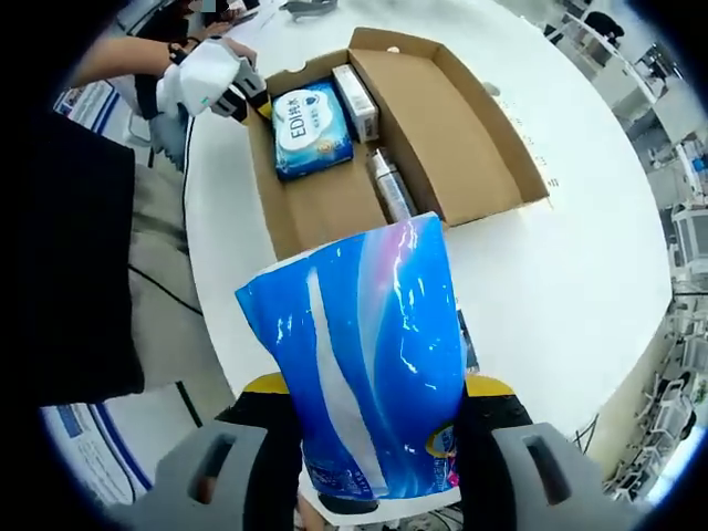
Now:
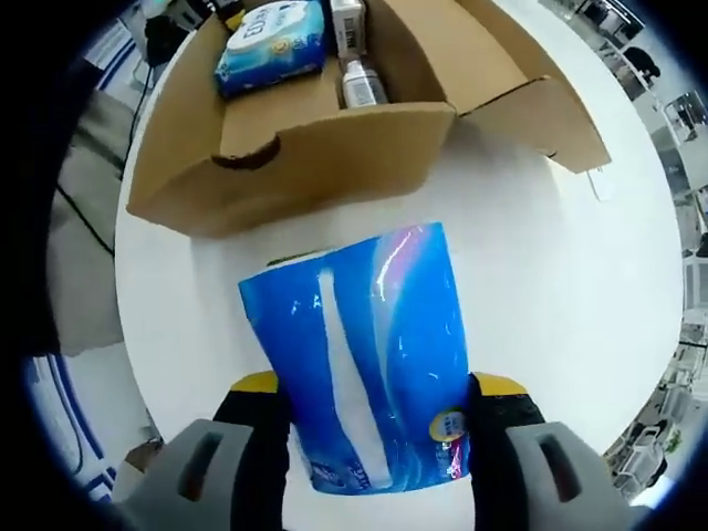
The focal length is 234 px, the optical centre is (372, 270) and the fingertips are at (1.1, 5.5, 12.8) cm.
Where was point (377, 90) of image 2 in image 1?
[400, 184]
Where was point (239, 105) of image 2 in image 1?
[295, 185]
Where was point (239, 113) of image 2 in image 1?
[297, 193]
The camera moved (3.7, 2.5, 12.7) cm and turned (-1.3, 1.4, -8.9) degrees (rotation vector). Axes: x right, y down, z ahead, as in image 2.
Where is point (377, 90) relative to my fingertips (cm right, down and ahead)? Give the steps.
Match in image 1: (400, 184)
Lens distortion: too large to triangulate
Estimated depth ≈ 12.5 cm
Right of the camera ≈ 0.3 cm
Down from the camera ≈ -12.4 cm
From the fingertips = (right, down, depth) − fingertips = (0.3, -12.4, 12.5) − (1.1, 5.5, 12.8) = (-0.8, -17.9, -0.3) cm
Between the fingers? no
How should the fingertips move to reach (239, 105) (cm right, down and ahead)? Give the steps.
Match in image 1: (295, 185)
Lens distortion: too large to triangulate
Estimated depth ≈ 15.3 cm
Right of the camera ≈ -12.7 cm
Down from the camera ≈ -15.6 cm
From the fingertips = (right, down, depth) − fingertips = (-12.7, -15.6, 15.3) − (1.1, 5.5, 12.8) = (-13.8, -21.1, 2.5) cm
Between the fingers? no
